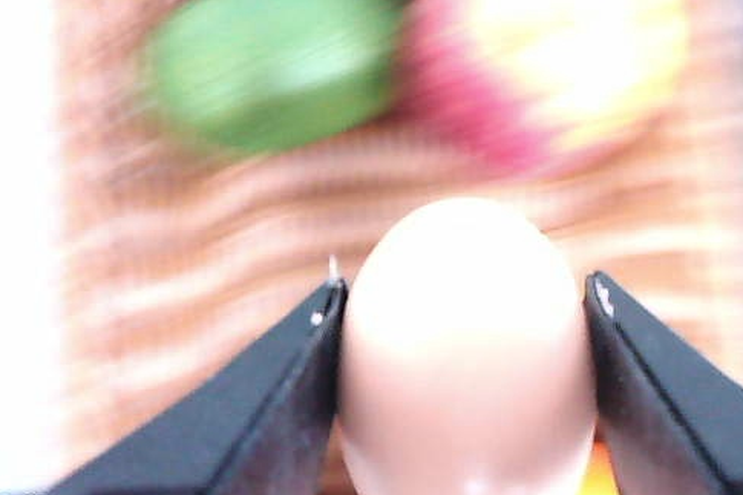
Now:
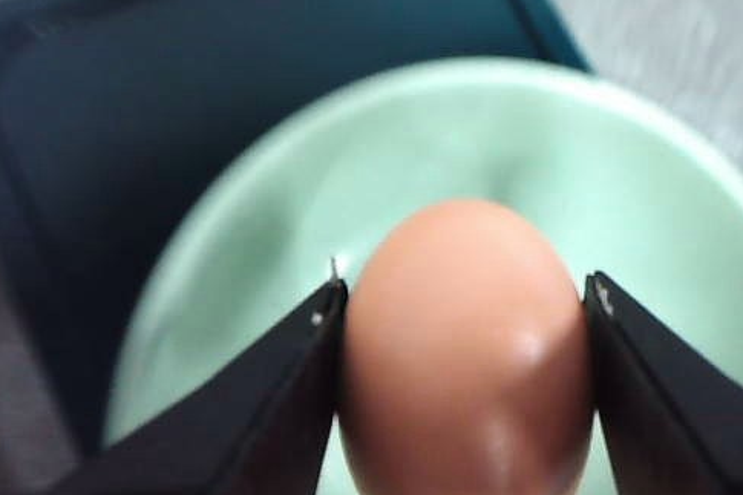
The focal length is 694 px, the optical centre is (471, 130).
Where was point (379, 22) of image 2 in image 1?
out of view
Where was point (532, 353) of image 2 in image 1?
moved
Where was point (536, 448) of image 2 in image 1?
moved
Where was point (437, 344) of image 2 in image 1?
moved
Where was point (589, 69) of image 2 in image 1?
out of view
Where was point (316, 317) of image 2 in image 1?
on the gripper
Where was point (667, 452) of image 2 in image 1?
on the gripper
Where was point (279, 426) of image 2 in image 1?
on the gripper
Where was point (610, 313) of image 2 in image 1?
on the gripper
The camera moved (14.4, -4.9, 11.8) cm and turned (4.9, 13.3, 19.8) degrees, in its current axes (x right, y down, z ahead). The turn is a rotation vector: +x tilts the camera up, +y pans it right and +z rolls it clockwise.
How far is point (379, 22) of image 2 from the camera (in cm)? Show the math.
In image 1: out of view, so can't triangulate
Estimated depth ≈ 20.7 cm
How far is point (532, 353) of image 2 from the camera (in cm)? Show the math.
In image 1: it moved, so can't triangulate
Estimated depth ≈ 10.4 cm
